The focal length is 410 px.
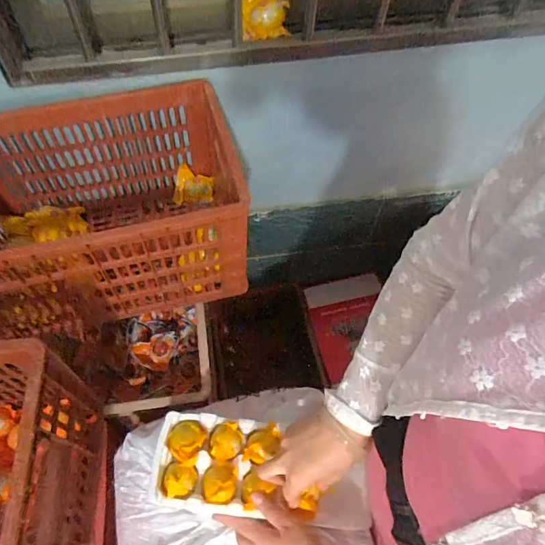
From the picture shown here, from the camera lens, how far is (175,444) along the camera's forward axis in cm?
53.9

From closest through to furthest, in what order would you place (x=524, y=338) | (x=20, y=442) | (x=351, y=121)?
(x=524, y=338) → (x=20, y=442) → (x=351, y=121)

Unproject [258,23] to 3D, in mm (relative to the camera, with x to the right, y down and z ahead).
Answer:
(-26, -400, 668)

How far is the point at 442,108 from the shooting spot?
0.87 meters

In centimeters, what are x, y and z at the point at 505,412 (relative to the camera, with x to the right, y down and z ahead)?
(13.0, 8.0, 24.0)

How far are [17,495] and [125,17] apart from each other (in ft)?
2.27

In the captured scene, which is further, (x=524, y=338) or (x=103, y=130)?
(x=103, y=130)

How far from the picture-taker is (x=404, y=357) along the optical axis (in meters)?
0.43

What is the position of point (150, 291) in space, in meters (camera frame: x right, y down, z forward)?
(-0.213, 0.033, 0.683)

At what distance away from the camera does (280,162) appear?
0.93m

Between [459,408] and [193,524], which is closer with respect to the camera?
[459,408]

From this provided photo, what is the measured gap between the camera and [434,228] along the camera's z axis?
401 millimetres

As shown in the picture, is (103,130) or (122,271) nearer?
(122,271)

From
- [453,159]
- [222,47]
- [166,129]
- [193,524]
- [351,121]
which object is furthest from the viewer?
[453,159]

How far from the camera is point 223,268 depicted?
0.69 metres

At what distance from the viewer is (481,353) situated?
0.864 feet

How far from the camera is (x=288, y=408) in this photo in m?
0.64

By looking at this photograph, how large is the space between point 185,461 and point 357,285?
0.96m

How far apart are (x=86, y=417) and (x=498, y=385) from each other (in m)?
0.55

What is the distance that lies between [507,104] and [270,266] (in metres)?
0.69

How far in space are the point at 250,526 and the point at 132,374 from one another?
1.460ft

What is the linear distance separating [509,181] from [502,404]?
0.506 ft

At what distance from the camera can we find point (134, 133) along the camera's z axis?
29.43 inches
